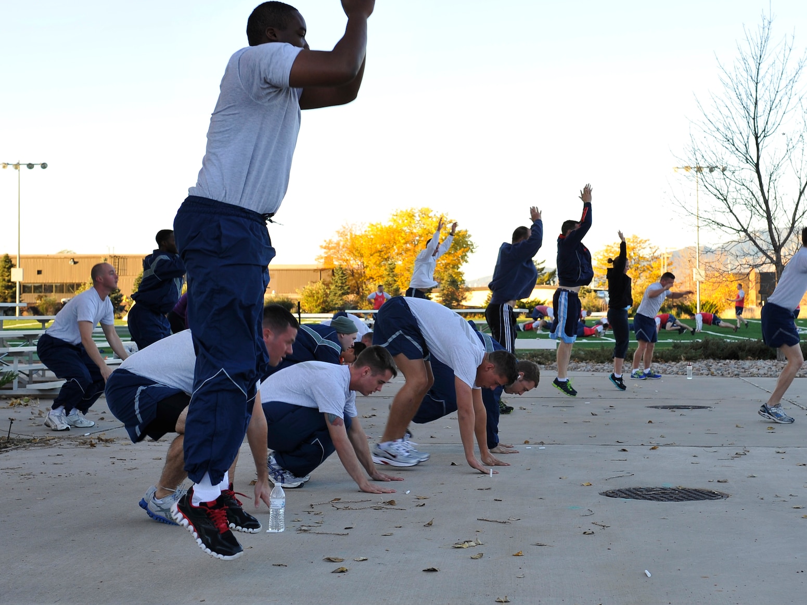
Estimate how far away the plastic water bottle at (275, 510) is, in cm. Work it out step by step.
Opposite edges: (279, 482), (275, 532)
True size ≈ 21.4 cm
Size in pixels = √((279 - 275)² + (532 - 482)²) = 50 px
Focal length ≈ 900 px
Distance from the camera = focal length · true size / size in pixels = 900 · 21.4 / 50 = 385.2 cm
